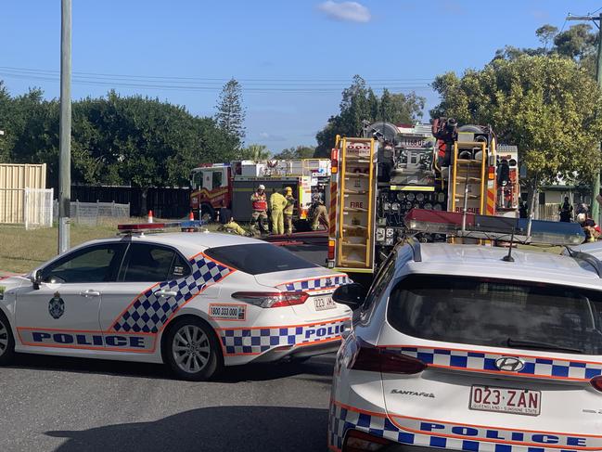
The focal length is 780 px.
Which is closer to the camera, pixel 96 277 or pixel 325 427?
pixel 325 427

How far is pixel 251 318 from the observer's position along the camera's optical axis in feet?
24.6

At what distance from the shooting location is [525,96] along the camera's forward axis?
3634 cm

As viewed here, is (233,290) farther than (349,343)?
Yes

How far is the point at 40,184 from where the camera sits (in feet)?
107

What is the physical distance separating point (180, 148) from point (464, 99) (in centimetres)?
2293

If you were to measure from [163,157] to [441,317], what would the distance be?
2062 inches

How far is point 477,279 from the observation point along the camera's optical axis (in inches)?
164

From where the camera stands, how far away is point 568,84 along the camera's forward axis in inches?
1483

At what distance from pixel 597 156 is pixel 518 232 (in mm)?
32200

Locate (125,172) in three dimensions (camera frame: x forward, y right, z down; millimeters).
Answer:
(54656, -12298, -3774)

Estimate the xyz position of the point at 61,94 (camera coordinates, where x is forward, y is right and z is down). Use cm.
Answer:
(1579, -485, -267)

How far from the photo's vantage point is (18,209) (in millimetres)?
31750

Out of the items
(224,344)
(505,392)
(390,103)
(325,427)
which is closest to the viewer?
(505,392)

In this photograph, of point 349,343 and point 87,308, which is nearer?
point 349,343

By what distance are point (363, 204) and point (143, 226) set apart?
5675 mm

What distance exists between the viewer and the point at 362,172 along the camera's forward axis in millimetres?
13672

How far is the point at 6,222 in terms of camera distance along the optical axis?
3145 centimetres

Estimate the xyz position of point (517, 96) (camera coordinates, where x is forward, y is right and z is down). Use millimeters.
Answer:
(36594, 10150, -6055)

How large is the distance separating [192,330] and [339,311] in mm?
1543

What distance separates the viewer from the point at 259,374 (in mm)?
8398

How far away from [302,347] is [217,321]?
34.3 inches

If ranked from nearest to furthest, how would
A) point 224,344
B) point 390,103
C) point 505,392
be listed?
1. point 505,392
2. point 224,344
3. point 390,103
